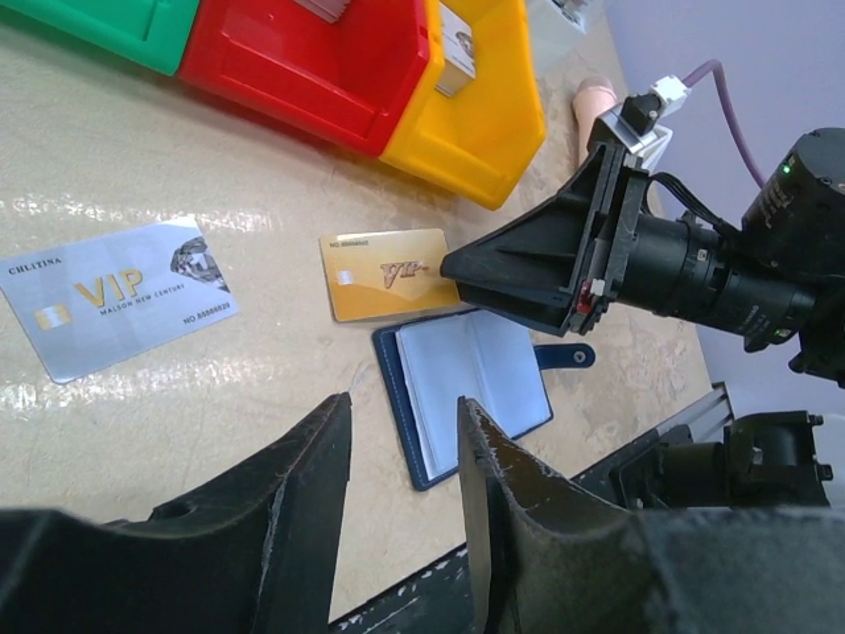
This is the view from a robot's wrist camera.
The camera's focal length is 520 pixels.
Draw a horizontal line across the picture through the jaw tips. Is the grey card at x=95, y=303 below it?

No.

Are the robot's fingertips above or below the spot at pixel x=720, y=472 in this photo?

In the photo, the robot's fingertips are above the spot at pixel x=720, y=472.

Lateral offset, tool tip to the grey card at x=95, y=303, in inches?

I'd say 5.3 inches left.

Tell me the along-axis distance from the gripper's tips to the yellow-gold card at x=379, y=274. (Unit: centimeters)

Something like 16.4 centimeters.

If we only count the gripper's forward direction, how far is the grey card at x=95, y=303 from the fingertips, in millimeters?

Something like 70 millimeters.

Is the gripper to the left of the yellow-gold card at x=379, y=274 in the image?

no

